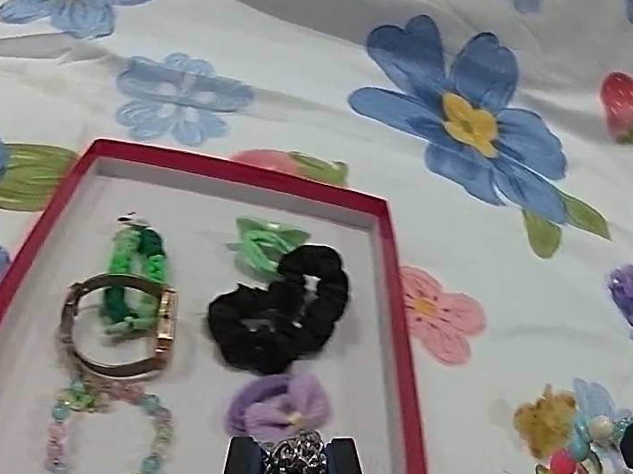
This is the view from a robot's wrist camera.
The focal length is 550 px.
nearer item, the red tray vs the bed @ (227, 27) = red tray
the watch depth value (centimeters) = 27.5
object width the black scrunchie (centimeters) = 4.7
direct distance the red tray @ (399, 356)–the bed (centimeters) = 35.6
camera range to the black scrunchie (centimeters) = 29.8
